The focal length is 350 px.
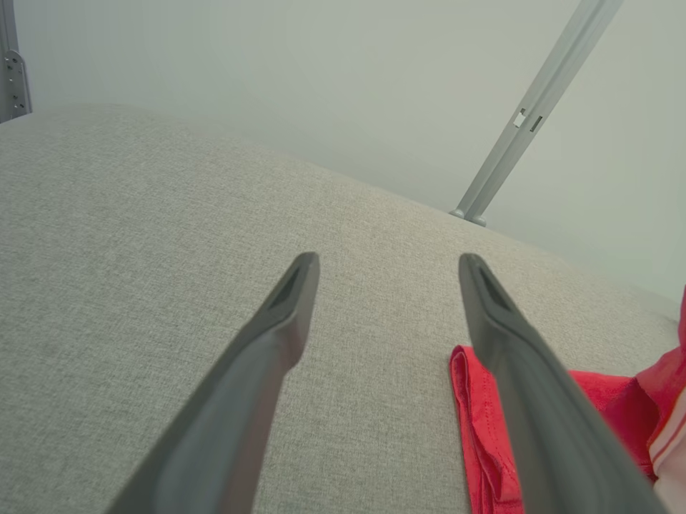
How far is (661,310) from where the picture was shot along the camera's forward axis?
48.0 cm

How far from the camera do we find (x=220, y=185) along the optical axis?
1.147 ft

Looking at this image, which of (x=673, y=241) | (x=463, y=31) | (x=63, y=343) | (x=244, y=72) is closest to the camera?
(x=63, y=343)

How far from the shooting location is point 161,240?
0.903 ft

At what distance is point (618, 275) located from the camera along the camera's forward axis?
2.891 feet

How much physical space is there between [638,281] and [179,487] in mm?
1192

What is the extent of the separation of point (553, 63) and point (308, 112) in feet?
1.607

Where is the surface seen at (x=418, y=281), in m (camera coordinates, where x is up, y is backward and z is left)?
(-0.023, -0.326, -0.073)

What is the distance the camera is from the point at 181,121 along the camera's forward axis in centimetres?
45.1

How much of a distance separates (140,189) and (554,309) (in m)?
0.429

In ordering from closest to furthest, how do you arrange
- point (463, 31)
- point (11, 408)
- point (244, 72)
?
point (11, 408)
point (463, 31)
point (244, 72)

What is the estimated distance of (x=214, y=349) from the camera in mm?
223

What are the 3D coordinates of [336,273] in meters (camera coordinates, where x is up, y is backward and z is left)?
(-0.014, -0.302, 0.004)

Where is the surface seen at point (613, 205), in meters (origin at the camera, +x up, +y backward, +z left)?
(0.123, -0.766, -0.654)

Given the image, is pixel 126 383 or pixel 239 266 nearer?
pixel 126 383

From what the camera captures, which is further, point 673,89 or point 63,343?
point 673,89

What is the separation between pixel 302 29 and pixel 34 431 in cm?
68.0

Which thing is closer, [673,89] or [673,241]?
[673,89]

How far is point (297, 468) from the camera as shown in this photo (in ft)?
0.626

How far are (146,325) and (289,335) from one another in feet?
0.582

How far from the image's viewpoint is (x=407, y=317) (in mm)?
287

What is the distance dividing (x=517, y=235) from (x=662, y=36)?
0.488 m

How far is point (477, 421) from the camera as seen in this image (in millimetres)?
223
